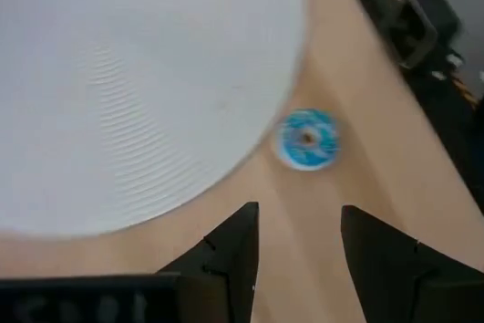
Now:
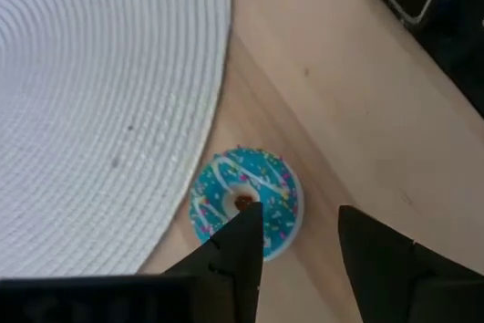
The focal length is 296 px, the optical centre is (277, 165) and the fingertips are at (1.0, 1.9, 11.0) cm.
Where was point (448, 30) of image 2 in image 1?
[420, 75]
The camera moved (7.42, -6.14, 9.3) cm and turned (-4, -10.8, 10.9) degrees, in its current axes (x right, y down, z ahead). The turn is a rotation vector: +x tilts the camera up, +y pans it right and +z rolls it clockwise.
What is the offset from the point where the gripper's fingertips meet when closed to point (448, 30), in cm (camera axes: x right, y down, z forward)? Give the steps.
In image 1: (420, 75)
Lens distortion: small
Corrected for the turn = (420, 75) rotated by (4, 10.8, -10.9) degrees = (476, 5)
Parallax in x = 476 - 448 = 28 px
Pixels from centre = 476 - 277 = 199 px
Depth = (focal length * move right - pixels from centre * move ahead) / parallax = (296 * 7.42 - 199 * 9.3) / 28 = (2196.32 - 1850.7) / 28 = 345.62 / 28 = 12.3 cm
Right of the camera = (x - centre x) * depth / focal length = (448 - 277) * 12.3 / 296 = 7.1 cm
Down from the camera = (y - centre y) * depth / focal length = (30 - 165) * 12.3 / 296 = -5.6 cm
From the fingertips = (right, down, depth) - fingertips = (7.1, -5.6, 12.3) - (1.0, 1.9, 11.0) = (6.1, -7.5, 1.3) cm
Between the fingers? no
